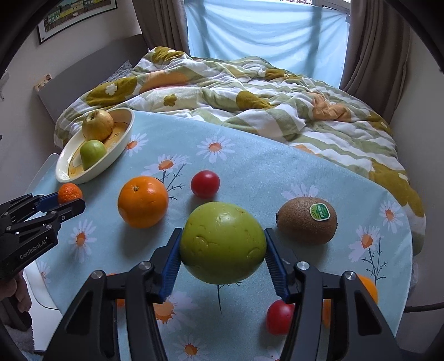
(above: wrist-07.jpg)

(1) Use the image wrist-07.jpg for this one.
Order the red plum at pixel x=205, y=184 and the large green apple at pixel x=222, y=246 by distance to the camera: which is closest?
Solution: large green apple
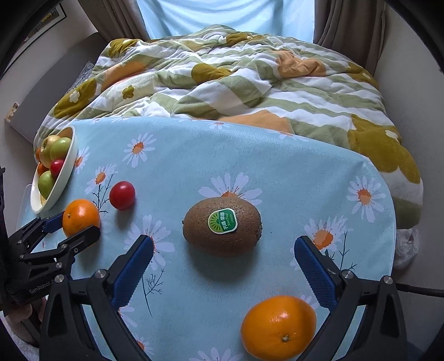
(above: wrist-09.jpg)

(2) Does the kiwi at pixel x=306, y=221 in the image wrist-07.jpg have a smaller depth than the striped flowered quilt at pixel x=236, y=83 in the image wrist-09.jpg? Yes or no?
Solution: yes
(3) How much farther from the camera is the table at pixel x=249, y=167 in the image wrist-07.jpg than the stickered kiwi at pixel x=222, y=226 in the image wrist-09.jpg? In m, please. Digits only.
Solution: 0.099
